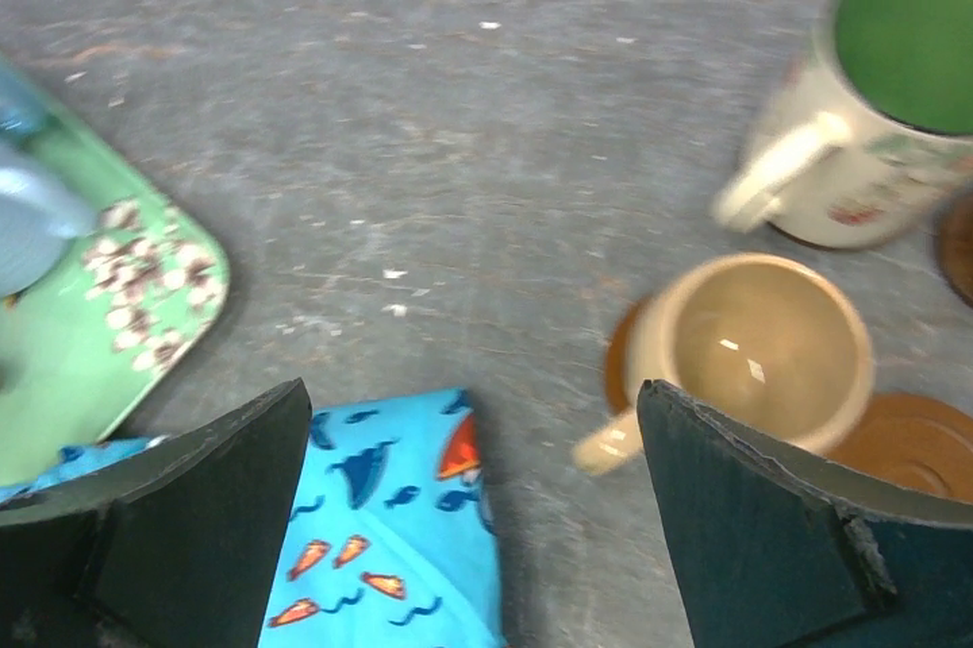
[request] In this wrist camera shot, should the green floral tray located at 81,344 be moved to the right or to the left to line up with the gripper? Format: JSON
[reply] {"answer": "right"}
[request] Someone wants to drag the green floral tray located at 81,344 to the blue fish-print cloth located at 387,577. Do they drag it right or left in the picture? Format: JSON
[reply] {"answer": "right"}
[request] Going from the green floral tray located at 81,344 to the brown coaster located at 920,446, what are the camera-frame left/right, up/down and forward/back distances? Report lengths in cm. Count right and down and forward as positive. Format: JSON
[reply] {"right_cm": 49.2, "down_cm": 5.1, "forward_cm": -7.1}
